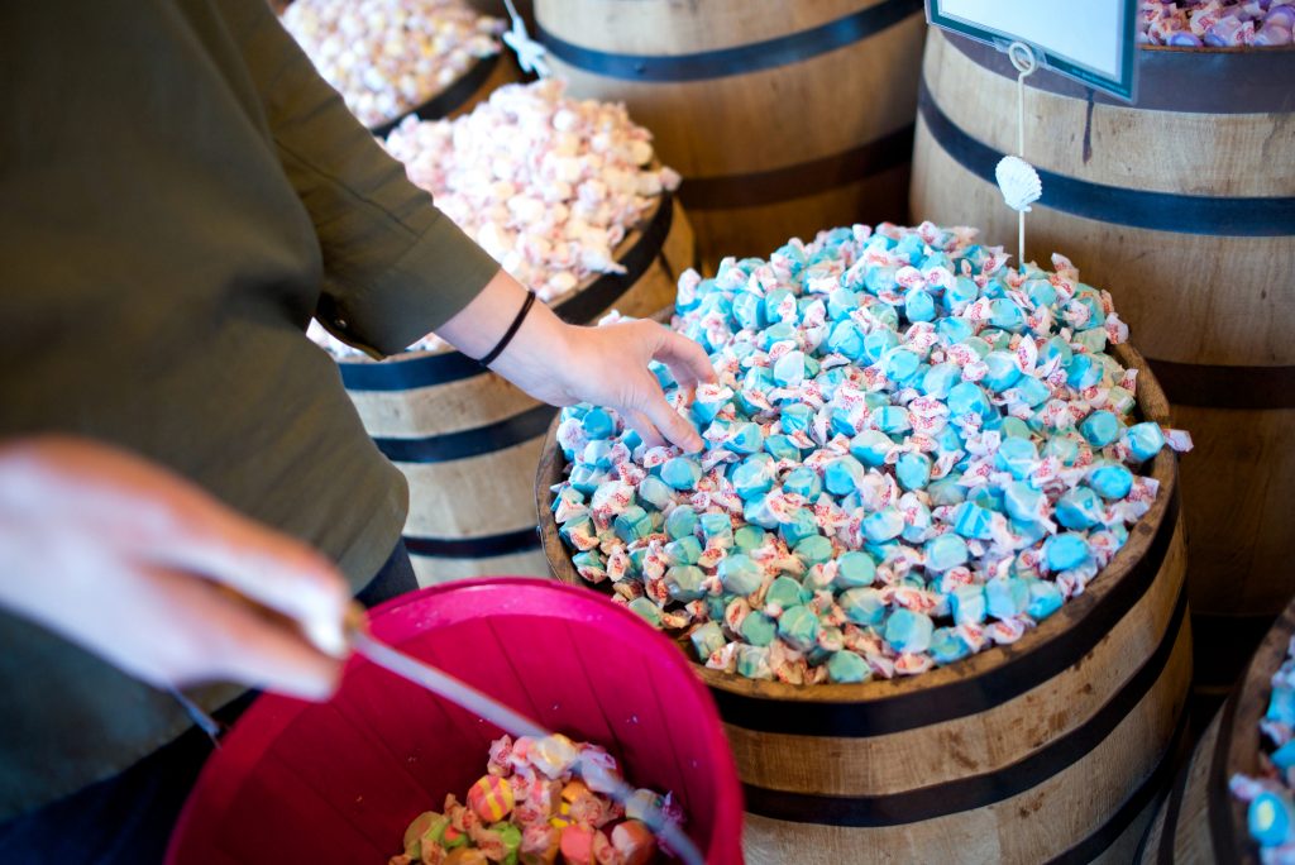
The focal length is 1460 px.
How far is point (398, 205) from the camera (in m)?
1.059
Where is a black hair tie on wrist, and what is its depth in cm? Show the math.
Position in the image: (509, 331)
Edges: (486, 366), (534, 291)
Apparent size = √((534 − 486)² + (366 − 291)²) = 89 px
Actual size ≈ 6.7 cm
Depth = focal length × actual size ÷ apparent size = 1460 × 6.7 ÷ 89 = 109.9 cm
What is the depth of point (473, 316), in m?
1.088
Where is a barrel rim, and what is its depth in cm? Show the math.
Position in the image: (966, 667)
Edges: (562, 579), (1157, 569)
Apparent size = √((1157 − 562)² + (579 − 569)²) = 595 px
Actual size ≈ 40.8 cm
Depth = focal length × actual size ÷ apparent size = 1460 × 40.8 ÷ 595 = 100.1 cm
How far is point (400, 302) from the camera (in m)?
1.074
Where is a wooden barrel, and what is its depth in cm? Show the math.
Position in the image: (495, 420)
Edges: (406, 544), (673, 202)
Apparent size = √((673 − 406)² + (544 − 202)²) = 434 px
Actual size ≈ 44.7 cm
Depth = focal length × actual size ÷ apparent size = 1460 × 44.7 ÷ 434 = 150.4 cm
